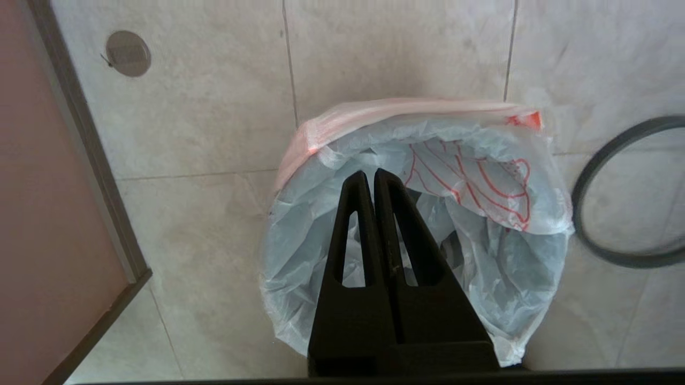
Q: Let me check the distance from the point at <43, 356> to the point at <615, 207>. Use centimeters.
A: 85.6 cm
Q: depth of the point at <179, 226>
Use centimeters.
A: 59.2 cm
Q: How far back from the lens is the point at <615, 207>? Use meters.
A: 0.566 m
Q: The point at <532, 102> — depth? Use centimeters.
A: 49.7 cm
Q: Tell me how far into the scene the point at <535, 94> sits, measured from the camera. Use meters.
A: 0.493 m
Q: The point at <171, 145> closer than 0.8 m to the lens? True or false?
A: true
